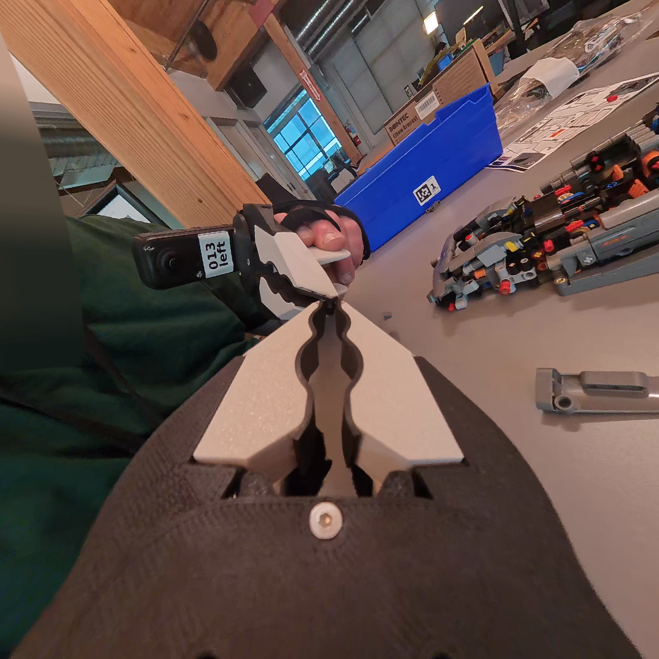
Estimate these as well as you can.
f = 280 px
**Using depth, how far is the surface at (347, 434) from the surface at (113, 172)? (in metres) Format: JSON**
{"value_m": 4.664}

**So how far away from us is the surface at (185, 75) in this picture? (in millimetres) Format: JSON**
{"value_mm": 3865}

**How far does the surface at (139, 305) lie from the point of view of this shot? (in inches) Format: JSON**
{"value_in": 11.7}

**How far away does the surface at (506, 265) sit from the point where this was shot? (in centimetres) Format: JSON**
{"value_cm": 22.1}

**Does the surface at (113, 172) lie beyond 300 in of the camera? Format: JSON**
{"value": false}

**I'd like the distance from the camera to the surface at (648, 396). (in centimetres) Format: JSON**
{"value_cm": 12.7}

